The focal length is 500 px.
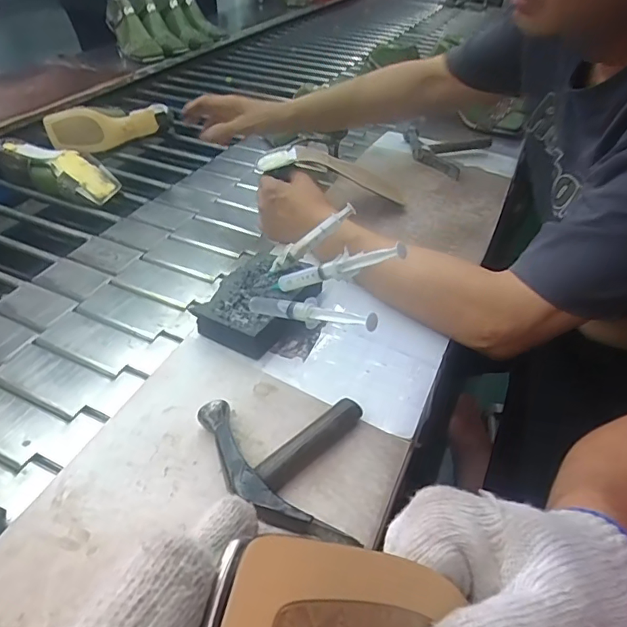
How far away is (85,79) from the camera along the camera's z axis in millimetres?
1236

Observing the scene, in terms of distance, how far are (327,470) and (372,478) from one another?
3.8 cm

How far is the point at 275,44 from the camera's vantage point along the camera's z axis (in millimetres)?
1780

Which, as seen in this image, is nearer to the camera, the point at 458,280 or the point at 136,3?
the point at 458,280

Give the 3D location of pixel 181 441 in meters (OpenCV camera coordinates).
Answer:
(-0.114, 0.110, 0.429)

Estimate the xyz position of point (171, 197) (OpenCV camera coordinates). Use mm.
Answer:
(-247, -203, 870)

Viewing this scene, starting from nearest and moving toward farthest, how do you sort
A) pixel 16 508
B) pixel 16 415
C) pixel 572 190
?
pixel 16 508
pixel 16 415
pixel 572 190

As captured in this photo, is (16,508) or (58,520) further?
(16,508)

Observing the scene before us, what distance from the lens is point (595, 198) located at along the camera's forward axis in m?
0.447

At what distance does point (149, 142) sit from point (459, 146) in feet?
2.063

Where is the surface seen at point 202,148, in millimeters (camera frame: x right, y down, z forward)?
(-224, -335, 1010)

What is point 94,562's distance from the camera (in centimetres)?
35.2

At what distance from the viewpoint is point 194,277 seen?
0.693m

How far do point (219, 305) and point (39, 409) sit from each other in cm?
21.6

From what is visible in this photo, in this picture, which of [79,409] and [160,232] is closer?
[79,409]

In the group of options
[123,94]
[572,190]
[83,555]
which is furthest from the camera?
[123,94]

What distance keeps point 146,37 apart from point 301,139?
2.432 ft

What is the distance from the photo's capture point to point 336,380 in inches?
19.07

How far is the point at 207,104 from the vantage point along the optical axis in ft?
2.615

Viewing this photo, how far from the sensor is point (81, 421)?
0.508m

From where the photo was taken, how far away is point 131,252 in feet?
2.404

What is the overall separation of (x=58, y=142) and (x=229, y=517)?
1.033m

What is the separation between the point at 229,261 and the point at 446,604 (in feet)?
2.010
